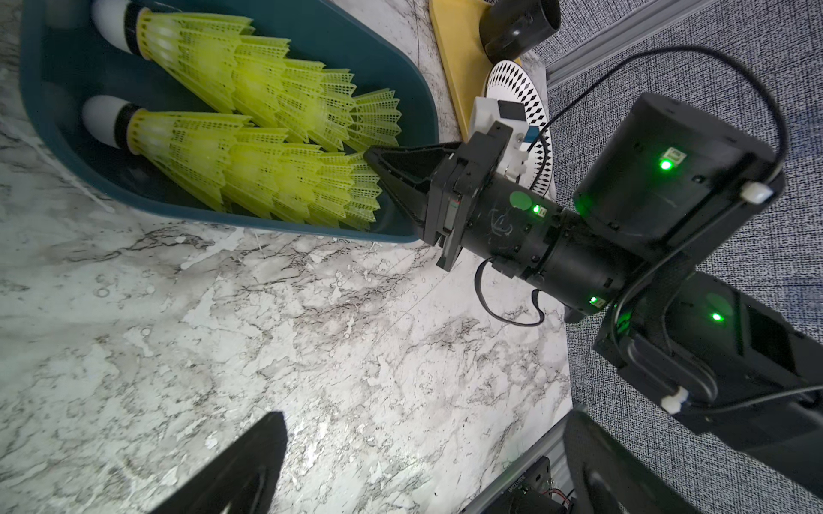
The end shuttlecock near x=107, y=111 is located 22.5 cm from the end effector's fingertips.
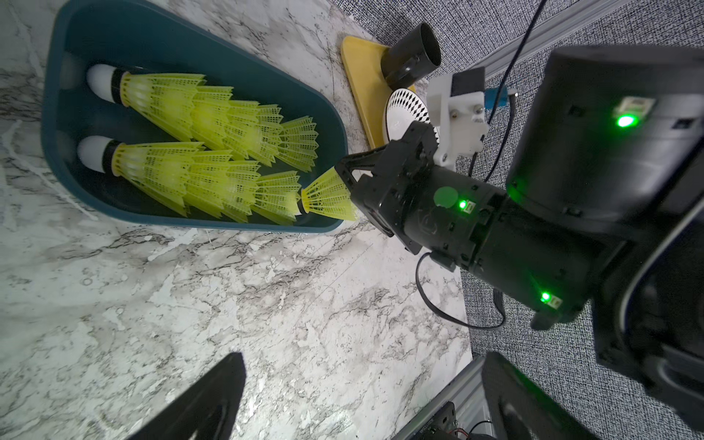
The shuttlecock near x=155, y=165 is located 21.8 cm from the end effector's fingertips.
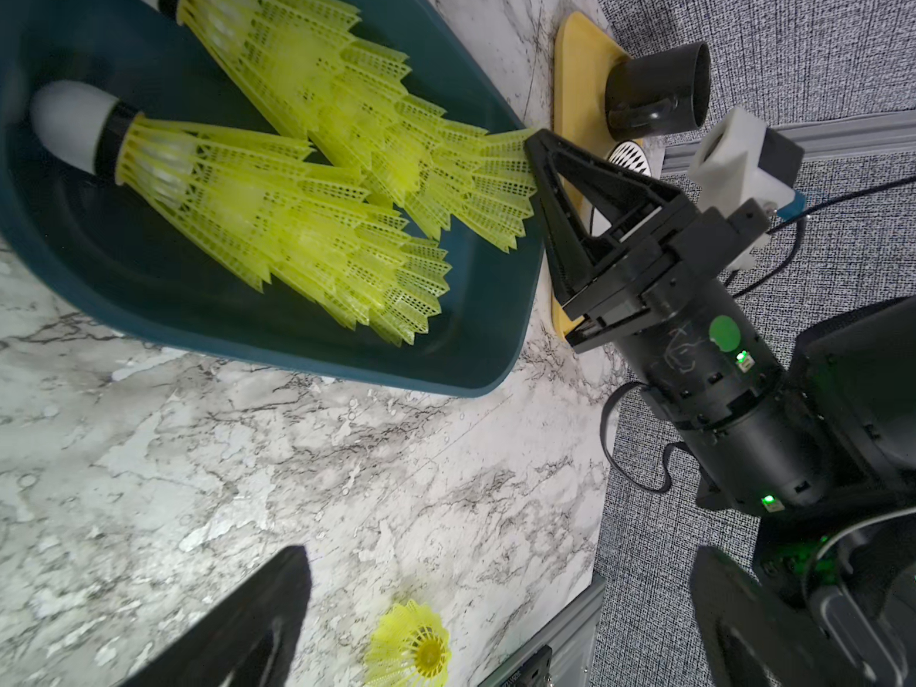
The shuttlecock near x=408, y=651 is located 28.3 cm from the end effector's fingertips.
